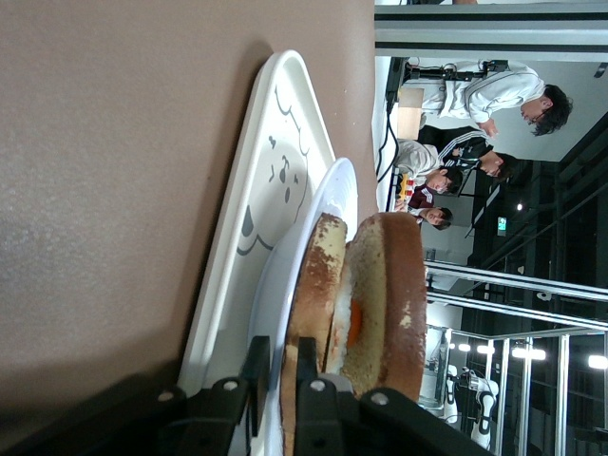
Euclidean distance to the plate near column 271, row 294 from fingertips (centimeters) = 4.0
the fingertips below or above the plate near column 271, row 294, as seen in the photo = below
